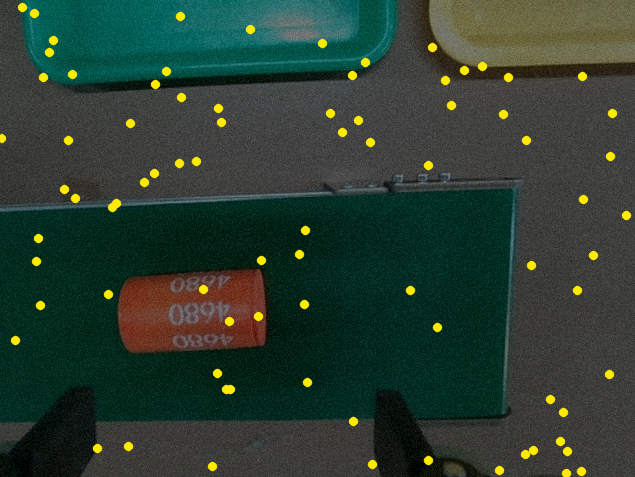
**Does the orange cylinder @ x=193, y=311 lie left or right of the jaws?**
left

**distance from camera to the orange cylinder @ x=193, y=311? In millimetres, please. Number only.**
250

